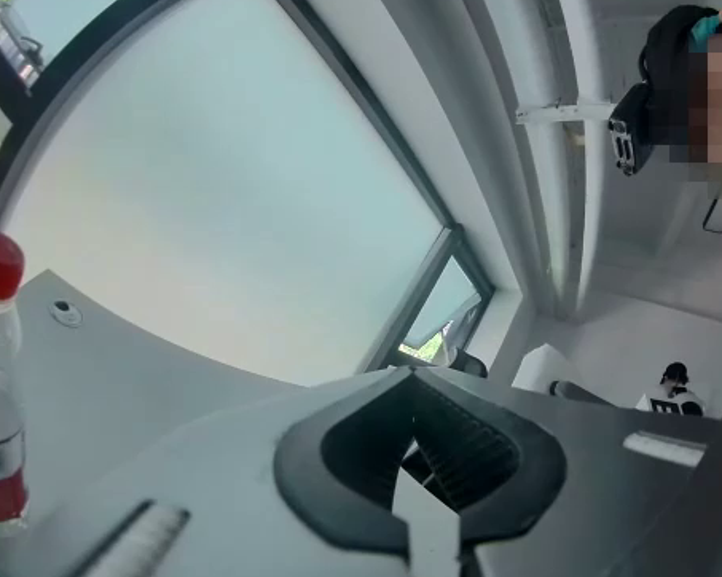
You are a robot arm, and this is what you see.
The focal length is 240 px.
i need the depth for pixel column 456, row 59 It's 61.0 centimetres away.
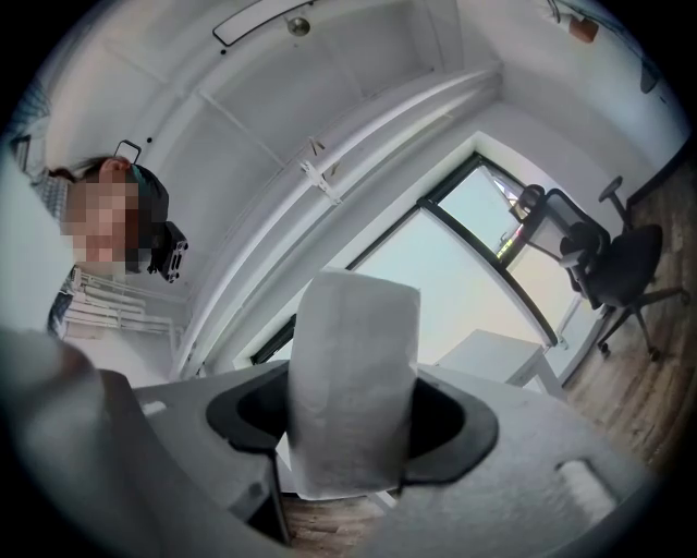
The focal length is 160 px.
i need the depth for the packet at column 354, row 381 It's 7.5 centimetres away.
